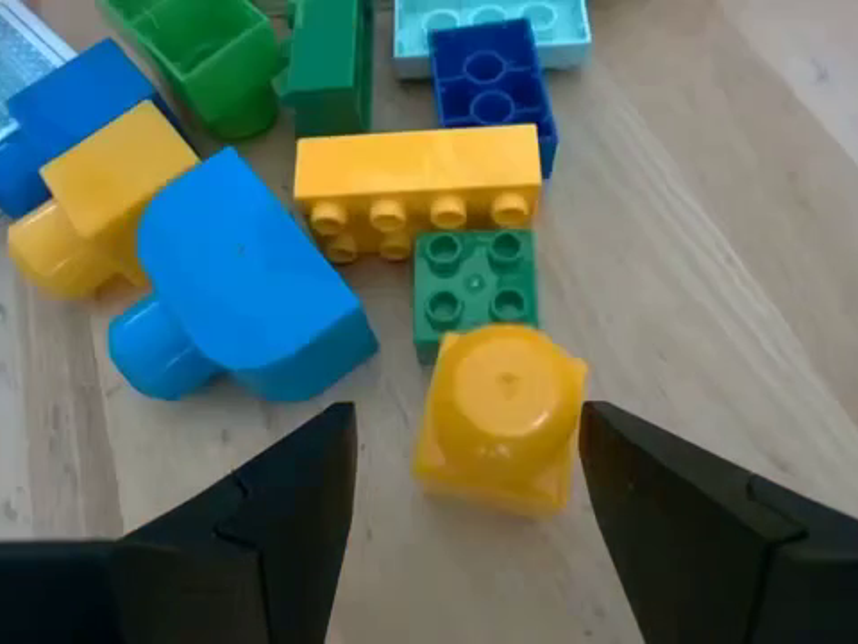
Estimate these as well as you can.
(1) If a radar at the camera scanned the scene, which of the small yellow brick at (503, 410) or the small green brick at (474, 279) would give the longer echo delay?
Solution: The small green brick.
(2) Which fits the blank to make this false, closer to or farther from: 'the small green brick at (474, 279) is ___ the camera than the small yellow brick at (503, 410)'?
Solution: Closer to.
